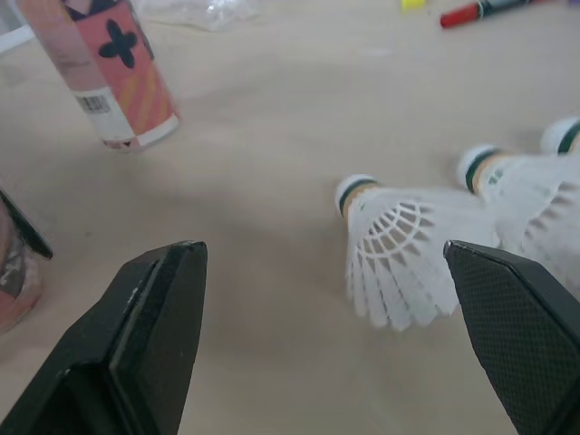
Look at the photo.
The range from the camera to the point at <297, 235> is 7.7 inches.
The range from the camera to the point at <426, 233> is 6.5 inches.
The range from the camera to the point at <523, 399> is 2.7 inches.
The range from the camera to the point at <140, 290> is 2.5 inches.
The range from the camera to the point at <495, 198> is 6.8 inches.
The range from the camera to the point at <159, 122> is 11.3 inches.
